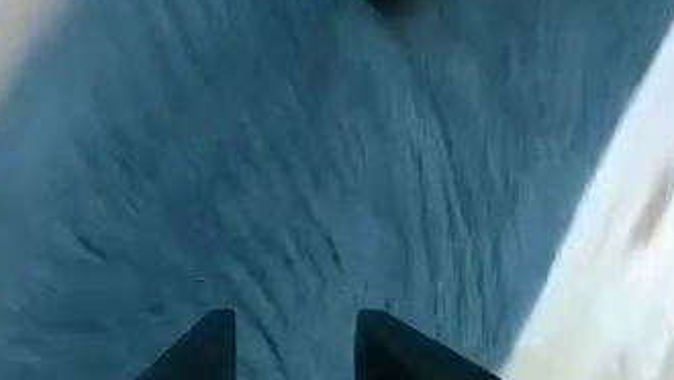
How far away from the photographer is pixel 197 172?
24.8cm

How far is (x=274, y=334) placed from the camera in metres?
0.25

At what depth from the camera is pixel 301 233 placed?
260mm

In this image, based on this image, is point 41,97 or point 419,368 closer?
point 419,368

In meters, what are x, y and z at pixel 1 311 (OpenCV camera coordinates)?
(-0.119, 0.043, 0.219)

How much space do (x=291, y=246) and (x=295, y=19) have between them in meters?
0.09

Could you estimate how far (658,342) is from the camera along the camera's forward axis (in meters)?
0.32

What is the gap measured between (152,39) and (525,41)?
0.521 ft

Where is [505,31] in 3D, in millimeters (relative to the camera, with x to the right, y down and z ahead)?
(69, -66, 296)

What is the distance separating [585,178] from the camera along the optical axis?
12.26 inches

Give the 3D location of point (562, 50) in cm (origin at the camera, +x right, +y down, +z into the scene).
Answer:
(9.6, -6.0, 30.8)

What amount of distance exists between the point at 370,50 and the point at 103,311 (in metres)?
0.15

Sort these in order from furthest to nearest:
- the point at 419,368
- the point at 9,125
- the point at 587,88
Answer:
the point at 587,88 > the point at 9,125 > the point at 419,368

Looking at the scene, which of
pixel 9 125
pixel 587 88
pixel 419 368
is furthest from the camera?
pixel 587 88

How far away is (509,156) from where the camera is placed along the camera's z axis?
29.5 cm

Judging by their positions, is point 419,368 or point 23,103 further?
point 23,103

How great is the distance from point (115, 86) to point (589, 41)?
0.682ft

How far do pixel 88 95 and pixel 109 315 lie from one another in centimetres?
8.2

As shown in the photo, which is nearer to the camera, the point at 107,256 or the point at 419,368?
the point at 419,368

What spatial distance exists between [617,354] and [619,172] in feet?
0.27

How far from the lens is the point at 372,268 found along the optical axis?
0.881 feet

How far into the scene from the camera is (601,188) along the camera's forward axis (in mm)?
314

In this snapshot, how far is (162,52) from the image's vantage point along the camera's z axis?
245 mm
